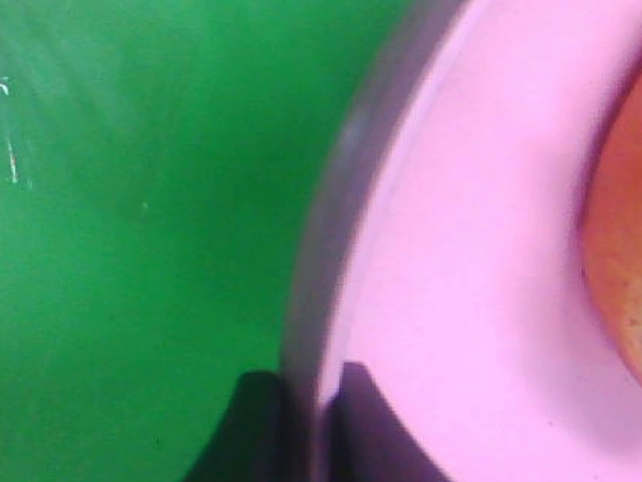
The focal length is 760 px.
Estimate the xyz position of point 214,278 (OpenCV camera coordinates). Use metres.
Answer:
(-0.033, 0.011, 0.232)

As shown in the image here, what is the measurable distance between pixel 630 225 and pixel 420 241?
0.045 metres

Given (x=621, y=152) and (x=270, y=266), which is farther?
(x=270, y=266)

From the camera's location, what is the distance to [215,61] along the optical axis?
8.29 inches

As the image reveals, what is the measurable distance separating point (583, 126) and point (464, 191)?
1.28 inches

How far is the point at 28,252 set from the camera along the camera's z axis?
19.3cm

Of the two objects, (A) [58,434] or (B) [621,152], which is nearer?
(B) [621,152]

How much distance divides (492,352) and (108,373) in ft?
0.381

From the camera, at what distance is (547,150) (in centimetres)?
14.7

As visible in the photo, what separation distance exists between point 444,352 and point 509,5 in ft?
0.204

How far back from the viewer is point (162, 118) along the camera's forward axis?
20.5 centimetres

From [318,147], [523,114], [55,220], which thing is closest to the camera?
[523,114]

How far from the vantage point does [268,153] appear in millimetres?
231

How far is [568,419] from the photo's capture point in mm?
165

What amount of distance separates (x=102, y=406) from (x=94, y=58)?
99 millimetres

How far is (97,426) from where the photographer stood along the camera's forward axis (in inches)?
8.58

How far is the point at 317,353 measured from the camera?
0.100 m

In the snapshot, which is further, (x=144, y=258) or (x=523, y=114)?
(x=144, y=258)

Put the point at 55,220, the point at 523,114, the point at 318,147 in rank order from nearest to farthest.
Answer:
the point at 523,114
the point at 55,220
the point at 318,147

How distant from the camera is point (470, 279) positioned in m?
0.144

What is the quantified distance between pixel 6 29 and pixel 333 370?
126mm

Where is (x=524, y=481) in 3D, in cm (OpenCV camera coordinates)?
(4.1, 4.9, 15.8)

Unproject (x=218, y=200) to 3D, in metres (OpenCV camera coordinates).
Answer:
(-0.031, -0.012, 0.225)
